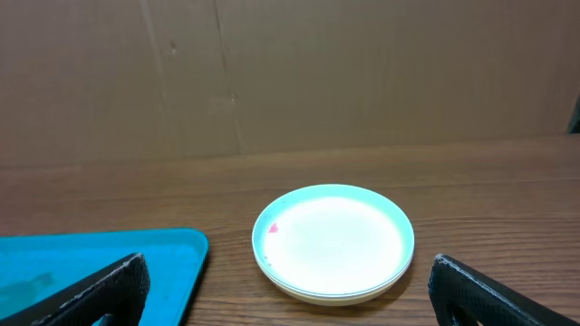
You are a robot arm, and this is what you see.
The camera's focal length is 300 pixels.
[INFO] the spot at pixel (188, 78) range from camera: 589 mm
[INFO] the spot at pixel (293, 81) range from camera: 570 mm
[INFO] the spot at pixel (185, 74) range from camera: 585 mm
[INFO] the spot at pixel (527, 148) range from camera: 527 mm
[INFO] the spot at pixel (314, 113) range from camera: 595 mm
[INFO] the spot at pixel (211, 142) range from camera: 647 mm
